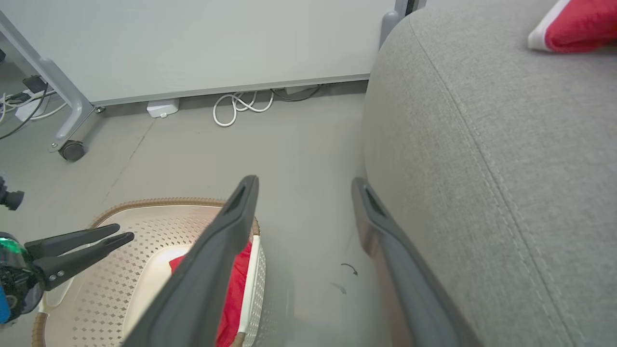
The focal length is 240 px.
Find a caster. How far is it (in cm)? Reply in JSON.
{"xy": [73, 150], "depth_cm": 68.5}
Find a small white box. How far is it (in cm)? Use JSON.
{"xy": [162, 107], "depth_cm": 77.6}
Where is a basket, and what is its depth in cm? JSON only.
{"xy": [159, 204], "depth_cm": 38.2}
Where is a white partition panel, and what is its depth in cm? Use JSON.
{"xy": [192, 44], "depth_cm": 61.2}
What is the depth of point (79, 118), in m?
0.72
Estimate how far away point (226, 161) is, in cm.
63.7
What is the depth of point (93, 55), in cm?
62.6
